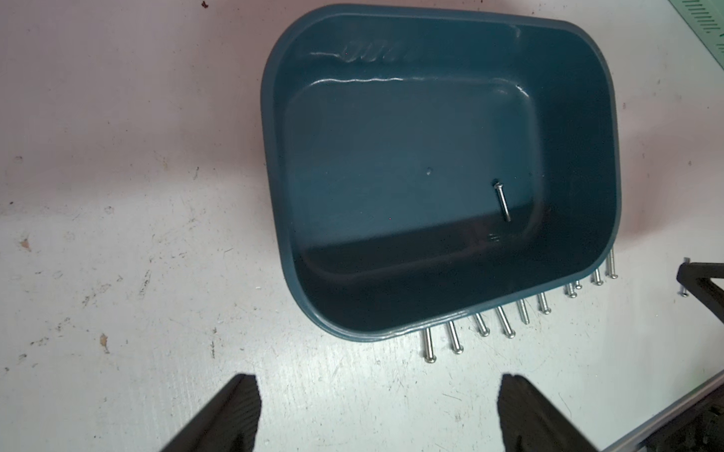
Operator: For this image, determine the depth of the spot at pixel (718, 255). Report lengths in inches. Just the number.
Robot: 15.4
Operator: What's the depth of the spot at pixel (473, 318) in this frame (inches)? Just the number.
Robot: 11.0
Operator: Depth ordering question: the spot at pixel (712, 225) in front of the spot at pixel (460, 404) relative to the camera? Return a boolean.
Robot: false
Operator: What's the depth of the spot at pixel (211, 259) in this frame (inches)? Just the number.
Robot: 8.3
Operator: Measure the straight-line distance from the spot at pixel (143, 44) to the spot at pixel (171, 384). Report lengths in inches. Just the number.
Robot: 7.4
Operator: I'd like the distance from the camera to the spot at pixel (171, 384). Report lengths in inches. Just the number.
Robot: 8.3
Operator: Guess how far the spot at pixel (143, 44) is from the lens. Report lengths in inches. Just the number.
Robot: 7.5
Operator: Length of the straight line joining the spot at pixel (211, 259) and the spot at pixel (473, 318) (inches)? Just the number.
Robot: 8.1
